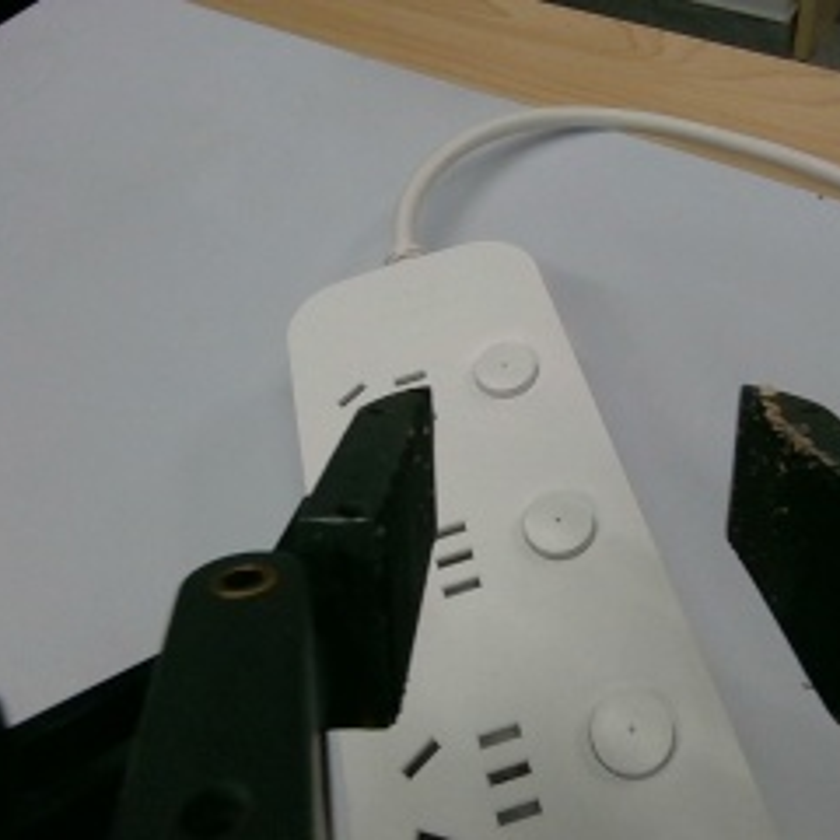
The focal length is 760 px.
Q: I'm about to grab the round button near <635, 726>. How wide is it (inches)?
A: 0.6 inches wide.
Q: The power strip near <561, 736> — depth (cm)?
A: Around 13.0 centimeters.
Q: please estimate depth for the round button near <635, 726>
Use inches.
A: 5.0 inches, roughly.
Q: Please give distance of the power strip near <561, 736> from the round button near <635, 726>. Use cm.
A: Best guess: 1.3 centimeters.
